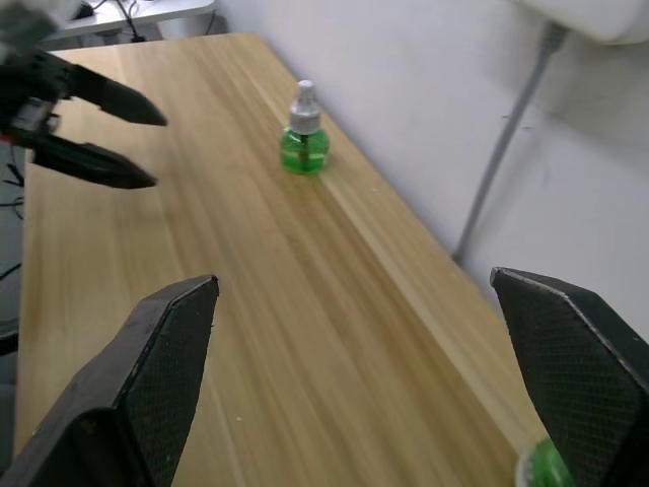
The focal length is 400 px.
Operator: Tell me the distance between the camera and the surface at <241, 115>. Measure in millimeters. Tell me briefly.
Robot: Maybe 416 millimeters.
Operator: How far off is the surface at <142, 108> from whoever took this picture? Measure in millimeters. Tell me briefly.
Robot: 321 millimeters from the camera.
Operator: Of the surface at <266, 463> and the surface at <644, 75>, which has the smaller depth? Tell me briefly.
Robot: That's the surface at <644, 75>.
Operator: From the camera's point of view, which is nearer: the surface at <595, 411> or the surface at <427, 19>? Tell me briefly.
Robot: The surface at <595, 411> is closer to the camera.
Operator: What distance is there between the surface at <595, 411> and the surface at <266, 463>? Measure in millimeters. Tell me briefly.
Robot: About 174 millimeters.
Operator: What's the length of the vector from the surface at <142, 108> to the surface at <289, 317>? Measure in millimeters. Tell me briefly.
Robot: That's roughly 213 millimeters.
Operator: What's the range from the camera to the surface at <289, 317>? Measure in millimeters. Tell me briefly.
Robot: About 255 millimeters.
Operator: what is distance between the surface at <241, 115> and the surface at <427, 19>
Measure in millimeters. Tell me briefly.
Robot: approx 213 millimeters
